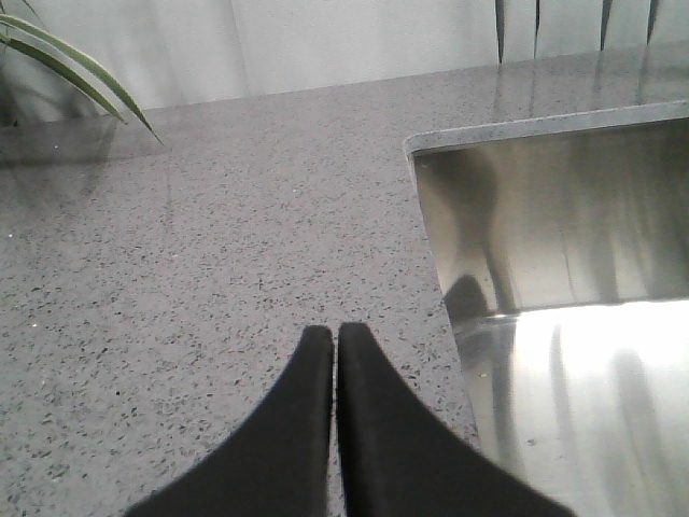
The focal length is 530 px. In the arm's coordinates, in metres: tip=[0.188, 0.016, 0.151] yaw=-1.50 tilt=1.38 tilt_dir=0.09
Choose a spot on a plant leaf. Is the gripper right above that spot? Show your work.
Plant leaf: pixel (82, 58)
Spot straight below the gripper: below the picture
Error right in the picture: about -0.192 m
Error up in the picture: about 0.344 m
Picture right, in the arm's axes = (cos(yaw), sin(yaw)) = (cos(-1.50), sin(-1.50)) = (0.071, -0.997)
Picture up, in the arm's axes = (-sin(yaw), cos(yaw)) = (0.997, 0.071)
Move = error right * picture right + error up * picture up = -0.192 * (0.071, -0.997) + 0.344 * (0.997, 0.071) = (0.329, 0.216) m
New position = tip + move = (0.188, 0.016) + (0.329, 0.216) = (0.517, 0.232) m
Length of the move = sqrt(0.329^2 + 0.216^2) = 0.394 m
Lined up (within 0.02 m)? 0.394 >= 0.02, so no
